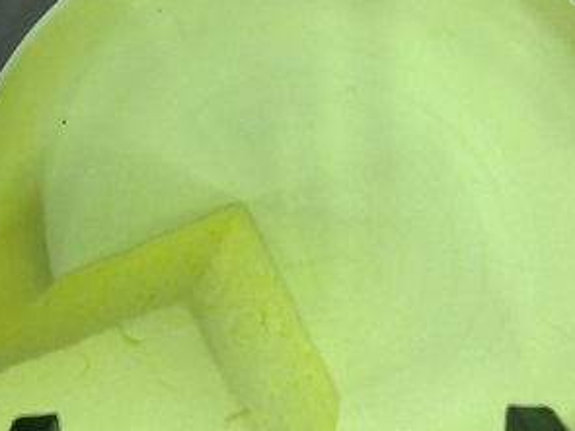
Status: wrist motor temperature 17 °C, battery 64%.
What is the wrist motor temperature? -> 17 °C
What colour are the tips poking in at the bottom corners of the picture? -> They are dark, close to black.
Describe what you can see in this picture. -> This is a close view of a pale round dish with a thick, straight-edged piece on it, one corner pointing towards the middle. The whole picture has a yellow-green tint, and dark tips, probably the gripper's, show at the bottom corners.
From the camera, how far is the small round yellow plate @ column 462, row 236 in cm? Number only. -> 23.2
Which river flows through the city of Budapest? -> The Danube flows through Budapest.
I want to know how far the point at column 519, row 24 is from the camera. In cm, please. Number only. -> 20.9
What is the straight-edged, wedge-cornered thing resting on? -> It seems to be resting on a pale, round surface that looks like a plate or shallow dish.
